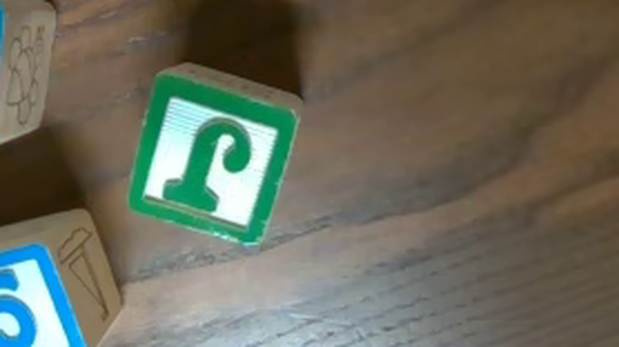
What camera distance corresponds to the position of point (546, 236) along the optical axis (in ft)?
0.61

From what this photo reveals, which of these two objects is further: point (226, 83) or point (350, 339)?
point (350, 339)

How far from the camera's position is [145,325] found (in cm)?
19.1

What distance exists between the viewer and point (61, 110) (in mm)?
179

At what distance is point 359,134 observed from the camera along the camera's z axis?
0.589 feet

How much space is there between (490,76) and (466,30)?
0.50 inches

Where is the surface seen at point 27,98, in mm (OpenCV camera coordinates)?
(-63, -16, 166)

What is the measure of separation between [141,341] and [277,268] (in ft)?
0.14

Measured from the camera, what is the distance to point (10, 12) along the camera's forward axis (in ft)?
0.48

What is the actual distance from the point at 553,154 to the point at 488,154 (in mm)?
16

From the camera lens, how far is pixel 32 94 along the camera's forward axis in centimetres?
16.8

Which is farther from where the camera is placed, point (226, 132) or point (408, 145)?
point (408, 145)

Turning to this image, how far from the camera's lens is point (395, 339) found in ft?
0.63

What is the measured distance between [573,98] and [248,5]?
82 mm

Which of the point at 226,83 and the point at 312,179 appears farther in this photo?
the point at 312,179

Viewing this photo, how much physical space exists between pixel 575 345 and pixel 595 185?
0.04 m

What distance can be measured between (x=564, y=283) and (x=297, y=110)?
0.283 ft

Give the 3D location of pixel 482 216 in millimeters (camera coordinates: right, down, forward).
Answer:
(44, 11, 184)

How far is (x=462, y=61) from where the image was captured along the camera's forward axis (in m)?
0.18

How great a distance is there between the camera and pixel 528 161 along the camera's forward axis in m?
0.18

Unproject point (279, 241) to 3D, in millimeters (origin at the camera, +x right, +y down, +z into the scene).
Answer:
(-8, 18, 186)
